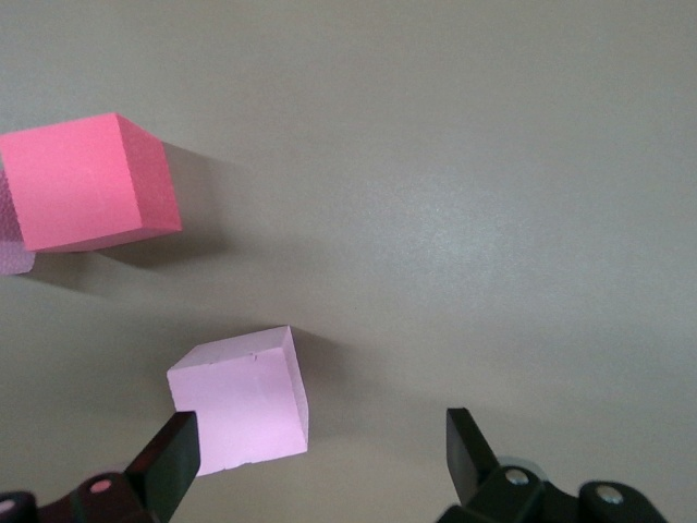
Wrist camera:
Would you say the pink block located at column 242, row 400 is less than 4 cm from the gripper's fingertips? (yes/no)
no
